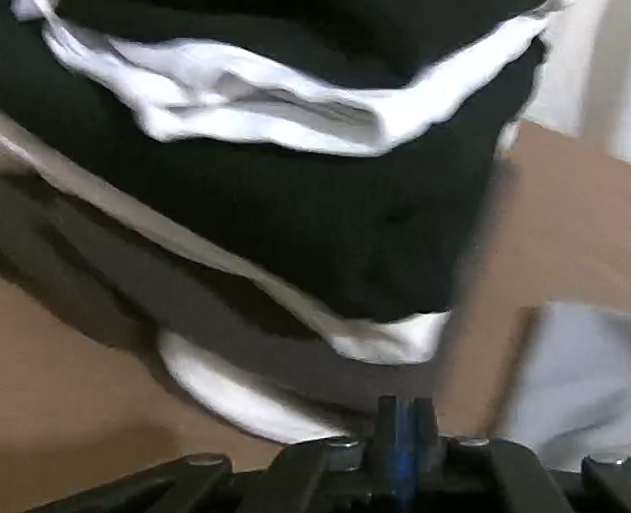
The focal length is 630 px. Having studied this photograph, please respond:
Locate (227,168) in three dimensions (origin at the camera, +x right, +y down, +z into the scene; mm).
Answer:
(-34, -34, 238)

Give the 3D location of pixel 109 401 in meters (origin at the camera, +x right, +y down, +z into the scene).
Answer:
(-0.096, 0.065, 0.273)

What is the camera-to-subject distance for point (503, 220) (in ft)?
1.603

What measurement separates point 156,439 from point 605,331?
0.280 meters

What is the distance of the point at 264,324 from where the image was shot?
0.931ft

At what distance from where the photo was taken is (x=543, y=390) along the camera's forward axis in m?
0.320

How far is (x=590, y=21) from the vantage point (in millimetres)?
858

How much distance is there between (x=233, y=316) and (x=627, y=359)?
0.243m

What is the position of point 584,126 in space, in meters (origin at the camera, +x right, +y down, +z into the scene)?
(0.417, -0.210, 0.911)

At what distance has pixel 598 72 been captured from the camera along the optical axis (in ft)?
2.886

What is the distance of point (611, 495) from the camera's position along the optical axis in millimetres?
77

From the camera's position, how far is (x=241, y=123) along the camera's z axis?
9.30 inches

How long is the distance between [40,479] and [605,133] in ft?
2.958

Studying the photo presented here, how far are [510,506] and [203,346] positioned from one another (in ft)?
0.703

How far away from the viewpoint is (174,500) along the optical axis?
3.25 inches

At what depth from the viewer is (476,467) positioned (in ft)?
0.324
